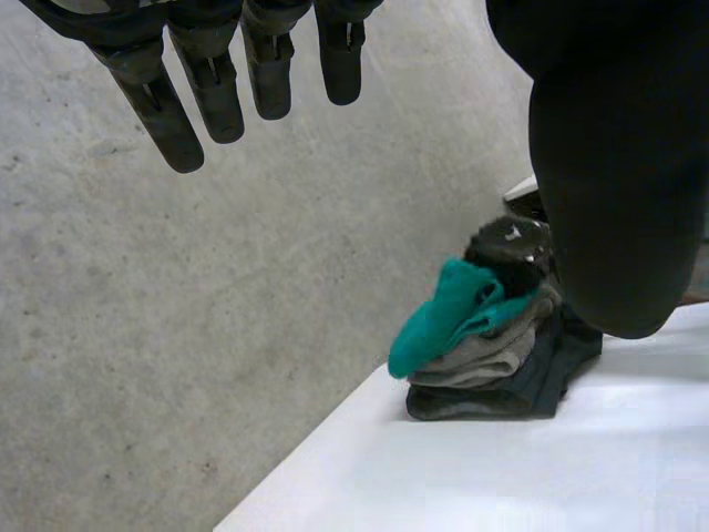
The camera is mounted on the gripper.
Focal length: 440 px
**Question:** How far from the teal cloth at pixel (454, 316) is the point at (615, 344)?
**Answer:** Roughly 0.233 metres

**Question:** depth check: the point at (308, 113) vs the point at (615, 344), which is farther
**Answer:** The point at (308, 113)

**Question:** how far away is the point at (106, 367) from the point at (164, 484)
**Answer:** Roughly 0.180 metres

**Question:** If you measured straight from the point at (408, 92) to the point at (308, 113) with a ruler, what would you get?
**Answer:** Roughly 0.493 metres

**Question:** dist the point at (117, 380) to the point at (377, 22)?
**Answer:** Roughly 1.250 metres

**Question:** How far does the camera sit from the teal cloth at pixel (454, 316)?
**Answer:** Roughly 0.544 metres

